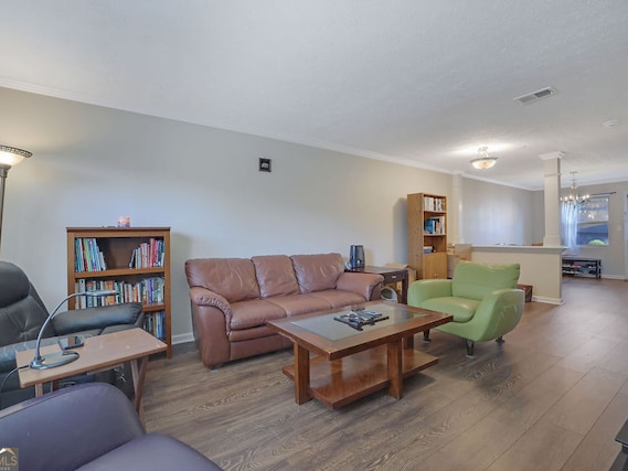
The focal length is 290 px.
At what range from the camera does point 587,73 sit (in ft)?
8.09

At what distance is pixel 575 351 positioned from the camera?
2885 millimetres

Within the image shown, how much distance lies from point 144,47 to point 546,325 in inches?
195

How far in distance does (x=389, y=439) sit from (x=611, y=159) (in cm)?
664

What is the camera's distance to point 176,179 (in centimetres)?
310

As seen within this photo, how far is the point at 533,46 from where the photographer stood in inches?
82.6

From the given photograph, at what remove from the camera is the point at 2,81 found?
91.6 inches

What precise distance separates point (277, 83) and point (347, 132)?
58.9 inches

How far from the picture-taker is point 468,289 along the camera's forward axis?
3245mm

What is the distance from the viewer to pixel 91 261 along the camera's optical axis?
2.49 meters

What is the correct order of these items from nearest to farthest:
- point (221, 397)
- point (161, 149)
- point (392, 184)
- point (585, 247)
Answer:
point (221, 397) → point (161, 149) → point (392, 184) → point (585, 247)

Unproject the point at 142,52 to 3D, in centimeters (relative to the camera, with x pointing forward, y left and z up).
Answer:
(206, 124, 132)

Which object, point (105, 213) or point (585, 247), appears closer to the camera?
point (105, 213)

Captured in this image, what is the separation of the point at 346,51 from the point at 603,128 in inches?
147

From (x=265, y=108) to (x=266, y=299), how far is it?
201cm

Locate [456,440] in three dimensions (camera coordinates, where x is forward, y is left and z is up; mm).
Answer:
(1653, -777, -1128)

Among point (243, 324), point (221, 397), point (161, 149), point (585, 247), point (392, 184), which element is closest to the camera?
point (221, 397)

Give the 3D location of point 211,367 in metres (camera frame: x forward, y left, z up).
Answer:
(2.49, 0.89, -1.14)

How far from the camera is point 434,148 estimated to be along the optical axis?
4569 mm

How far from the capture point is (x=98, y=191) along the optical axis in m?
2.72

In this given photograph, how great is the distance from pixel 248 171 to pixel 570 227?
9043 millimetres

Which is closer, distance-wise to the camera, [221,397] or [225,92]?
[221,397]

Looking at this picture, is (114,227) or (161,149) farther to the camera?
(161,149)
